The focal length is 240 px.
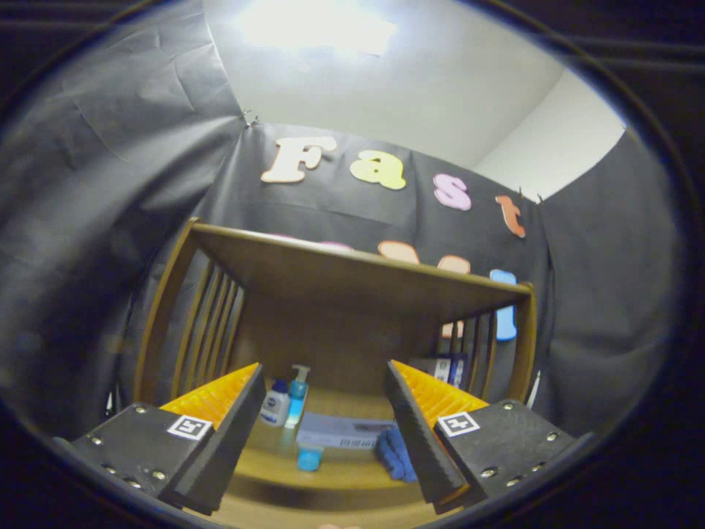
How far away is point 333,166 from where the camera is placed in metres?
1.235

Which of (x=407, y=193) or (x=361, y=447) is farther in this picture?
(x=407, y=193)

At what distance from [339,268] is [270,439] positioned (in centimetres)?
42.7

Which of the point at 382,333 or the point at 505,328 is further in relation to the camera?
the point at 505,328

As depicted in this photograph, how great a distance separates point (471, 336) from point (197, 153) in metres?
1.389

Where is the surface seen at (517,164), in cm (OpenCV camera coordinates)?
(156.4, -107.7, 165.4)

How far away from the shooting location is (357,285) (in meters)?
0.419

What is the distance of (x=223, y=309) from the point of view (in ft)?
1.624

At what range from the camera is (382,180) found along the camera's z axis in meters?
1.250

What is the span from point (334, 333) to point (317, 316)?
0.225 ft

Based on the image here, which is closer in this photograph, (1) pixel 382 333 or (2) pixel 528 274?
(1) pixel 382 333

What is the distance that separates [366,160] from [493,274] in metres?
1.011

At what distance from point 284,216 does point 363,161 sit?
0.661 m

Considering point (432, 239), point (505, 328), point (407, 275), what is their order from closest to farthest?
1. point (407, 275)
2. point (505, 328)
3. point (432, 239)

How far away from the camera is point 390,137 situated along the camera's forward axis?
1.808 m

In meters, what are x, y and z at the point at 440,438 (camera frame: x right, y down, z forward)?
(0.036, 0.074, 0.063)

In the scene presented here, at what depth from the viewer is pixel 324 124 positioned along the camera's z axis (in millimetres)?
1657

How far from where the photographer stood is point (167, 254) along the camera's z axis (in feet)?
2.213

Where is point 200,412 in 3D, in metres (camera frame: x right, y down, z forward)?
(-0.066, 0.076, 0.071)

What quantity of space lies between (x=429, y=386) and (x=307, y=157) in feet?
4.594

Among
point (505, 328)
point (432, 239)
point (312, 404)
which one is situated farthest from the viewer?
point (432, 239)

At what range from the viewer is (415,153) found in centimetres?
148.0

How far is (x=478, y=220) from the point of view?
124.7cm
